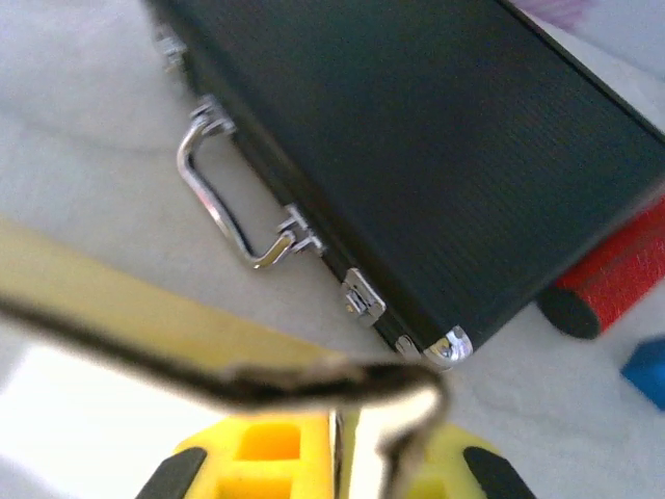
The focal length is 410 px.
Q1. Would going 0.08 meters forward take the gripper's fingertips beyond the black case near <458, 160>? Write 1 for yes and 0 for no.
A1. 0

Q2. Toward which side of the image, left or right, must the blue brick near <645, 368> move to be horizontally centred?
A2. left

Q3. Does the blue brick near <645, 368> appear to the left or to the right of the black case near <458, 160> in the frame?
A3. right

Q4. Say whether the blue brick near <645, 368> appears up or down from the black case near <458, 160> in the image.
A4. down

